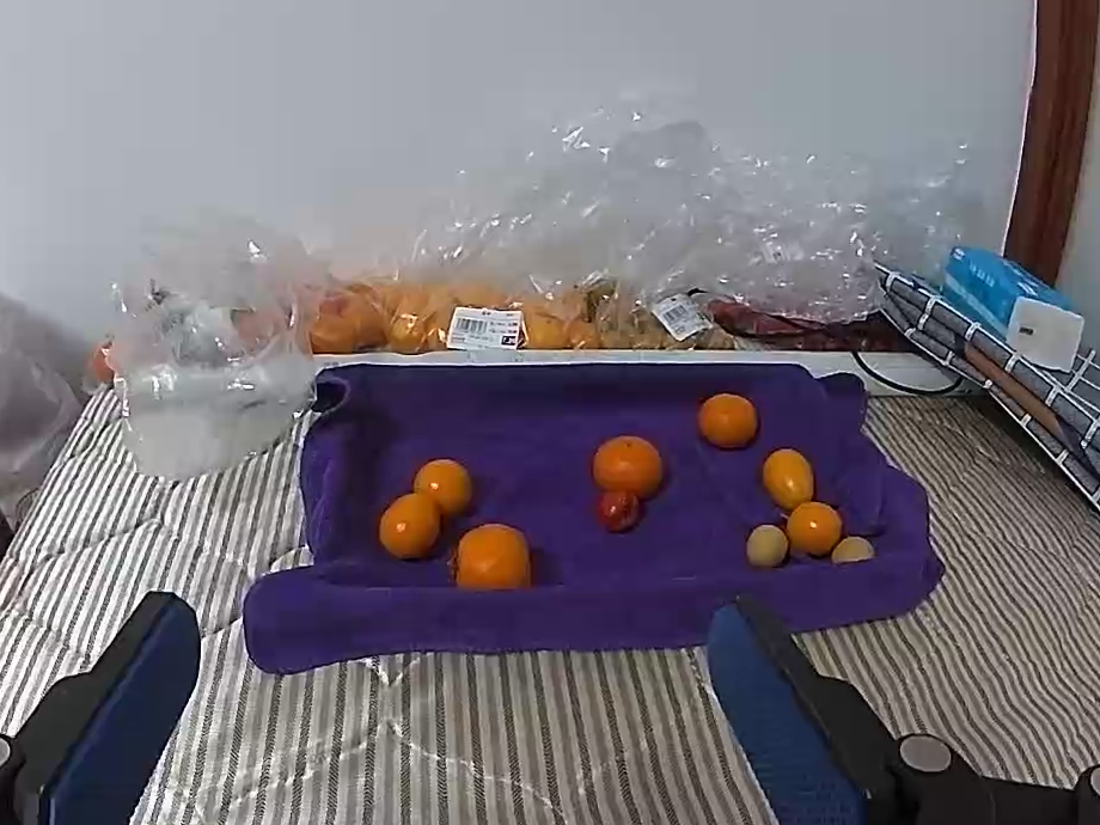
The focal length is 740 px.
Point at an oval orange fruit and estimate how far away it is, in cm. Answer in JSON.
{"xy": [489, 558], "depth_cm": 35.1}
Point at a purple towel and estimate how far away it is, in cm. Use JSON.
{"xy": [529, 429], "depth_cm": 49.6}
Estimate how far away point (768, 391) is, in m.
0.497
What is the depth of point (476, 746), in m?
0.304
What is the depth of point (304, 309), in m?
0.537
